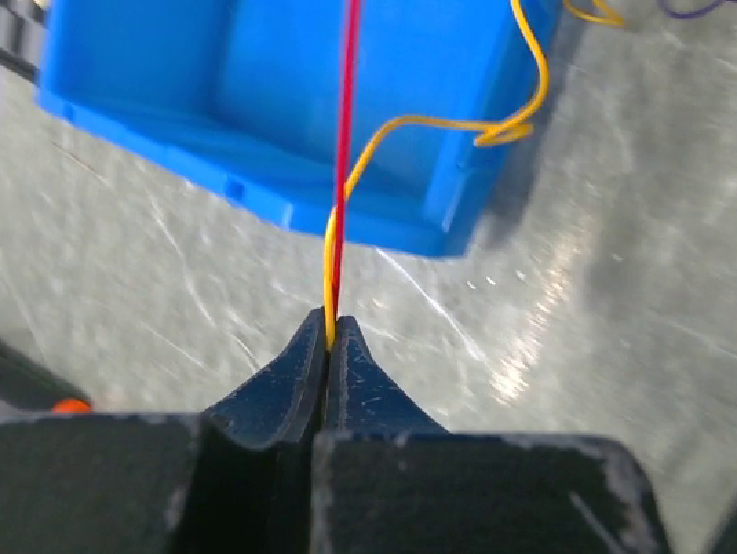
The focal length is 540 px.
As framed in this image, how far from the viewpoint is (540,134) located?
0.255 meters

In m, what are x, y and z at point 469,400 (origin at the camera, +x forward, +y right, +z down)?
(0.286, 0.053, 0.065)

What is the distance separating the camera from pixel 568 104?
9.73 inches

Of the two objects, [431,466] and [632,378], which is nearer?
[431,466]

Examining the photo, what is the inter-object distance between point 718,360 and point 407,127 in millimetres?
181

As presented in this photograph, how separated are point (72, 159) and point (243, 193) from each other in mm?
359

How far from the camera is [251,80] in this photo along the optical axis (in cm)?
35.0

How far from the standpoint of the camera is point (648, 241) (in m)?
0.234

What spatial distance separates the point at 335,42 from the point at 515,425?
0.234 meters

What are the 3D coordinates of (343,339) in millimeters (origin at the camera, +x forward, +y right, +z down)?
(120, -6, 14)

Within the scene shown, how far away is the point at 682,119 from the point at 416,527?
0.244 meters

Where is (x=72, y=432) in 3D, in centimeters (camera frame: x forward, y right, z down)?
(3.4, -1.9, 1.0)

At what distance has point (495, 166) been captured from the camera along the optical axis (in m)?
0.238

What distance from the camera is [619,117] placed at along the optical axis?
236 mm

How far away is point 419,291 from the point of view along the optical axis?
0.974 feet

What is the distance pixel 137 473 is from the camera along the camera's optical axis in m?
0.033

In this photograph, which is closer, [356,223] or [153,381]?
[356,223]

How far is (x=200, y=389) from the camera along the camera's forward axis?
405 mm

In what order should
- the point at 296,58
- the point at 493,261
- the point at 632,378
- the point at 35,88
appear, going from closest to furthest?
the point at 632,378 < the point at 493,261 < the point at 296,58 < the point at 35,88

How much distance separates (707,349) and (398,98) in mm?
190

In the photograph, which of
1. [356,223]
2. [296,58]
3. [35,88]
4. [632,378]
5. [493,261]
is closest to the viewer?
[356,223]

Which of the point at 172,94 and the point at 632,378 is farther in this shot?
the point at 172,94
